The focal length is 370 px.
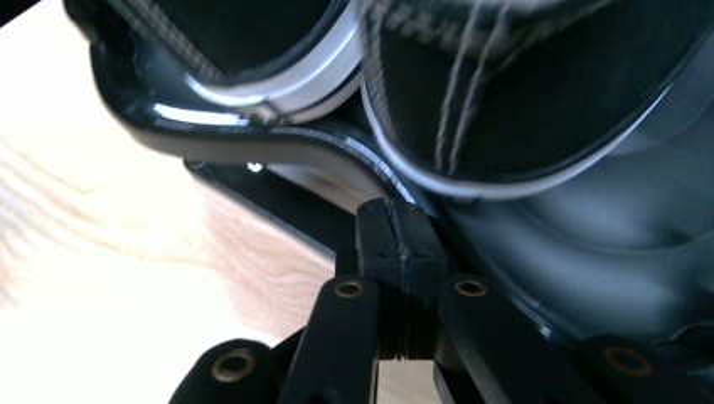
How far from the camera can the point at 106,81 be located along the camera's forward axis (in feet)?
0.49

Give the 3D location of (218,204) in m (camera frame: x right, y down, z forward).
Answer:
(-0.092, 0.002, 0.244)

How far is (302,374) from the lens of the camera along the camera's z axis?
0.05 metres

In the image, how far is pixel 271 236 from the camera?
232 mm

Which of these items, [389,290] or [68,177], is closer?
[389,290]

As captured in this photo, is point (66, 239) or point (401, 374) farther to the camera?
point (66, 239)

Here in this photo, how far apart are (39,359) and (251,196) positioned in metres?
0.15

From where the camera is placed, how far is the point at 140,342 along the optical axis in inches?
8.21

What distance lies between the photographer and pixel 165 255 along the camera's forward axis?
231mm

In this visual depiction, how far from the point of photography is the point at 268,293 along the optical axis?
217 mm

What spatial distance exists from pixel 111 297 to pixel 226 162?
0.14 metres

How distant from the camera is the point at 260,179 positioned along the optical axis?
0.789 feet

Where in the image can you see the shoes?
(548, 93)

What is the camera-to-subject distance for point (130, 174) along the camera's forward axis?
10.20 inches

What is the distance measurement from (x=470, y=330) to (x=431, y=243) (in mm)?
27

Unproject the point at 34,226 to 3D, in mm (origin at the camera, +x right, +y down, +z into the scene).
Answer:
(-217, 17, 245)

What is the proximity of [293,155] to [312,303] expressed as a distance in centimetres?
10.9

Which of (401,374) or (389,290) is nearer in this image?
(389,290)
